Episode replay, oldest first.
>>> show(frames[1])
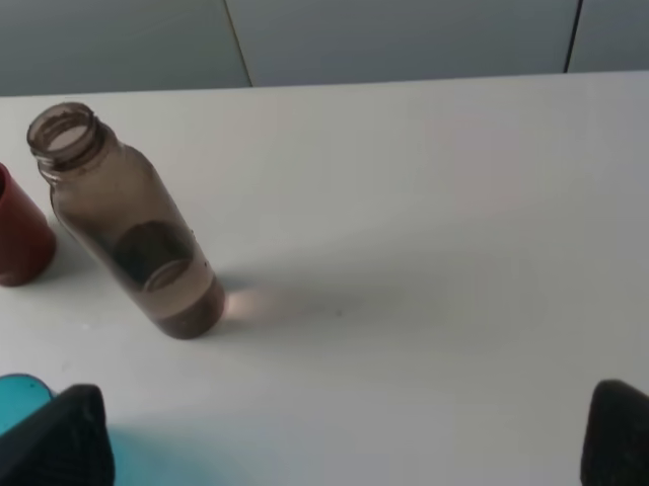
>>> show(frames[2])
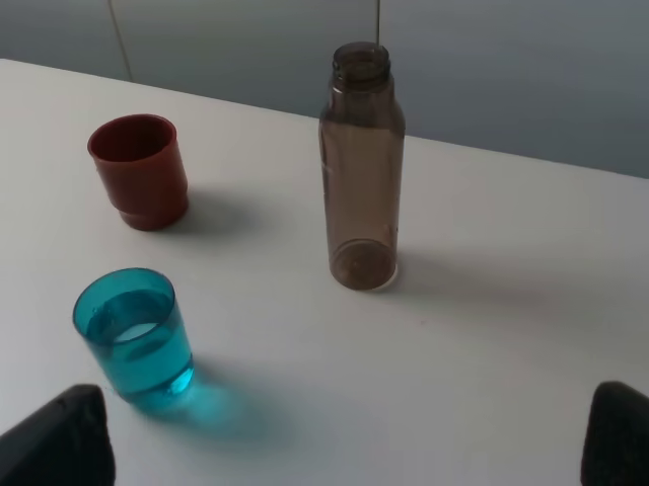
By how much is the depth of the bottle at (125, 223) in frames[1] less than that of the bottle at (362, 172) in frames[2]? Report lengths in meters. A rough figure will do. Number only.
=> 0.08
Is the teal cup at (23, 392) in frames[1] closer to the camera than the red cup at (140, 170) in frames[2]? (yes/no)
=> Yes.
